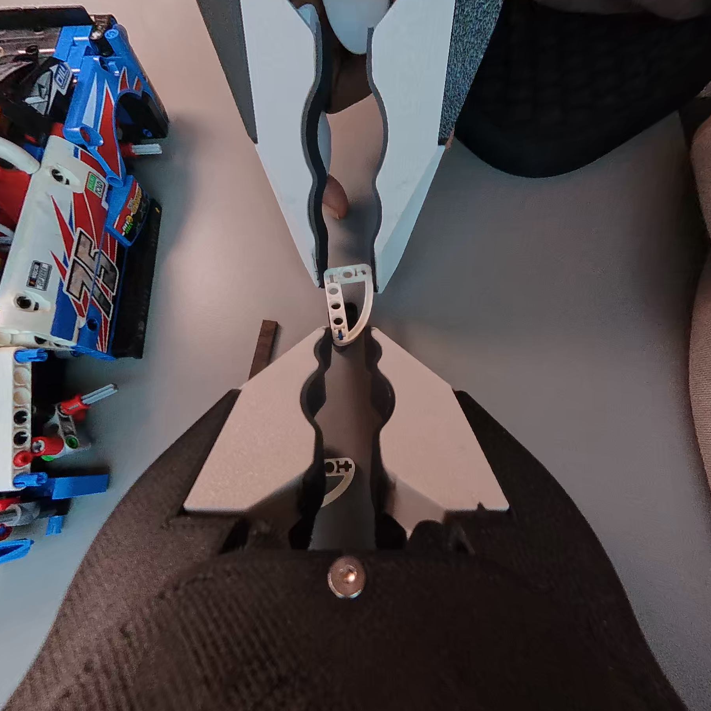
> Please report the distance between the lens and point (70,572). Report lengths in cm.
13.4 centimeters
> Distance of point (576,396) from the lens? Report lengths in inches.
6.1 inches
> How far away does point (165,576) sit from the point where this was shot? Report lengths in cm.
5.2 centimeters
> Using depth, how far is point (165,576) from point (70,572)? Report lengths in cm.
13.7 centimeters
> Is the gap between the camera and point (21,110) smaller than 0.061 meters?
nope
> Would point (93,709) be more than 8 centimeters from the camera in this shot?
nope
